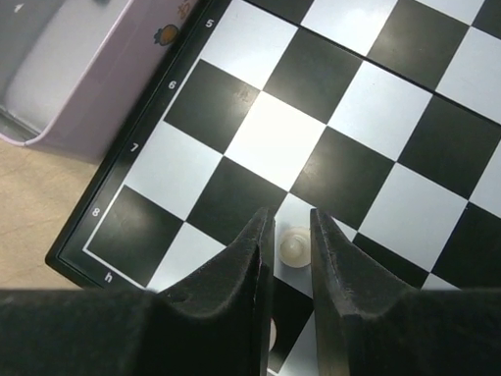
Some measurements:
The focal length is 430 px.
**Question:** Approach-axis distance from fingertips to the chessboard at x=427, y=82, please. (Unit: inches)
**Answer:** about 2.1 in

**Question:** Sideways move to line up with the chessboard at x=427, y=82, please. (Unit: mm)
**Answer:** 55 mm right

